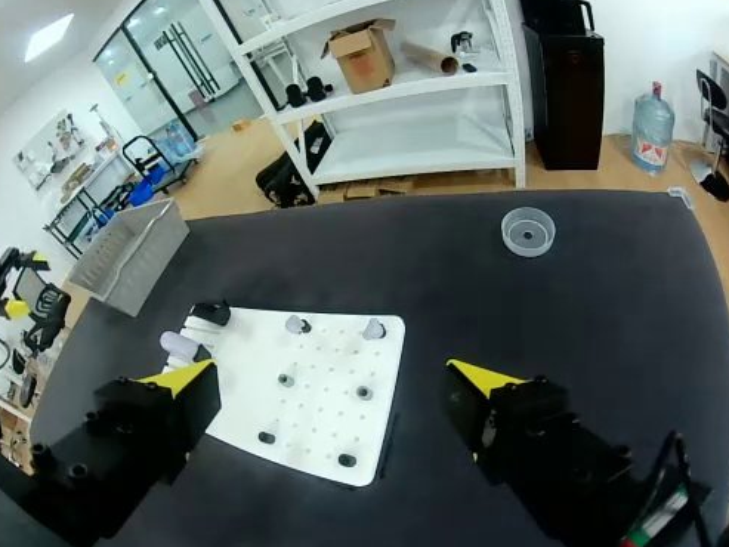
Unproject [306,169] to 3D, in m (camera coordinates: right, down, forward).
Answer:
(-0.316, -0.579, 1.651)

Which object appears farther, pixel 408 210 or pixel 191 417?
pixel 408 210

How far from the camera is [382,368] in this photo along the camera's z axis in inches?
10.63

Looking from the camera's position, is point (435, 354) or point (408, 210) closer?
point (435, 354)

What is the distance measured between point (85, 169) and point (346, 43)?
153.75 inches

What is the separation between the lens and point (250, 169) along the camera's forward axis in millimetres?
2428

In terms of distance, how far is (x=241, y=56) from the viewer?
107.1cm

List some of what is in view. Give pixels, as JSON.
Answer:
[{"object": "small clear dish", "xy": [530, 231]}]

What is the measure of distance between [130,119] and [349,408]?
513.5 cm

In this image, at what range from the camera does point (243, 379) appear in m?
0.304

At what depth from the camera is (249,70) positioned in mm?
1144

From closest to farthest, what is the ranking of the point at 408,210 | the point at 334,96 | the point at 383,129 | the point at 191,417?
the point at 191,417
the point at 408,210
the point at 334,96
the point at 383,129

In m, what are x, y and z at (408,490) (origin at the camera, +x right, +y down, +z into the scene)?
(0.038, 0.170, 0.201)

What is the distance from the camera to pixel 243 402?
285 millimetres

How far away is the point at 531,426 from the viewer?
6.8 centimetres

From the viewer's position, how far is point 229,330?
35.1cm

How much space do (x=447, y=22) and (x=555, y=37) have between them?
22.49 inches

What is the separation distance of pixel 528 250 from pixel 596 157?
1.429m
